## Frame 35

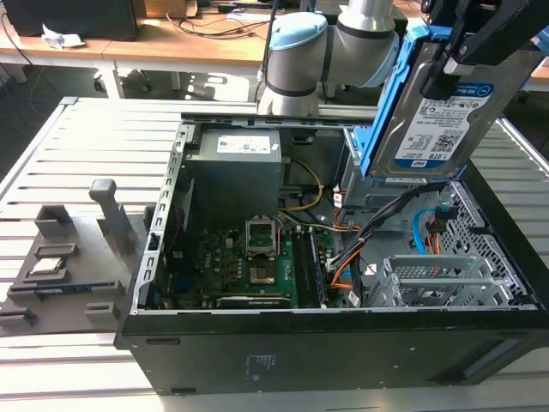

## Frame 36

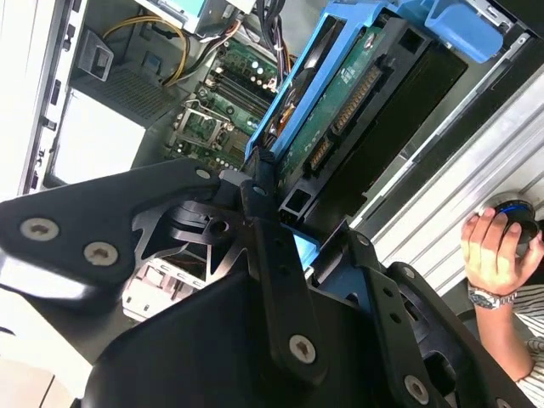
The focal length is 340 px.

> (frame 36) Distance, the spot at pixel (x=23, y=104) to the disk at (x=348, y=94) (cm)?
33.7 centimetres
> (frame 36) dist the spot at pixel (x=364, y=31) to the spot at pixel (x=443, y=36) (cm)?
3.4 centimetres
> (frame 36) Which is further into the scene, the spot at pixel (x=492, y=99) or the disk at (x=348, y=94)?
the spot at pixel (x=492, y=99)
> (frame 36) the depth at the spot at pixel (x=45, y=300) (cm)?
6.2 centimetres
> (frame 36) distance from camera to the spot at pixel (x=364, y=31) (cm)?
11.9 centimetres
